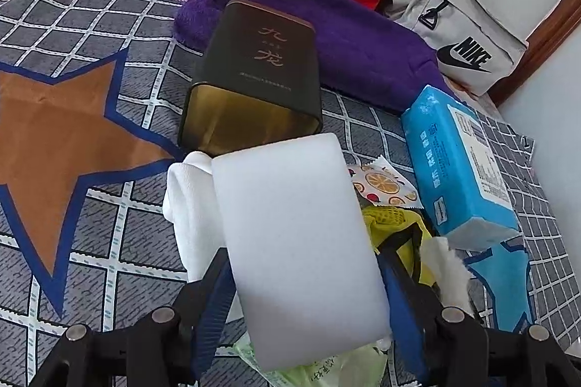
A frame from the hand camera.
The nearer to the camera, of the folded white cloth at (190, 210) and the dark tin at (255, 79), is the folded white cloth.
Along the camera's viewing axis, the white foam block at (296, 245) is 101 millimetres out.
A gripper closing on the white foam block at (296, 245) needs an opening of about 48 millimetres.
